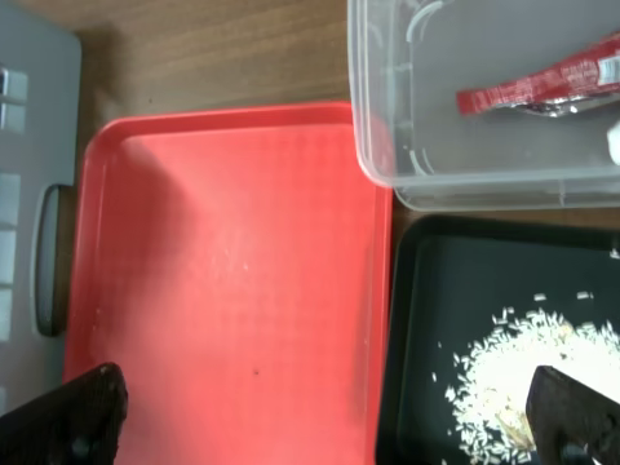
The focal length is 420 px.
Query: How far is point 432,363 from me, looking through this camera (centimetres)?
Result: Its depth is about 30.2 centimetres.
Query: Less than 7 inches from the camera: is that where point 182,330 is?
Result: no
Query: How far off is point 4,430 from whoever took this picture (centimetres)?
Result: I'd estimate 6.5 centimetres.
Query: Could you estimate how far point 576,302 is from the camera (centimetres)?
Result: The camera is 27.5 centimetres from point 576,302.
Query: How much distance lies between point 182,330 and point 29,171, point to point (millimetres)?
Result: approx 204 millimetres
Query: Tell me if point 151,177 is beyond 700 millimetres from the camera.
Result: no
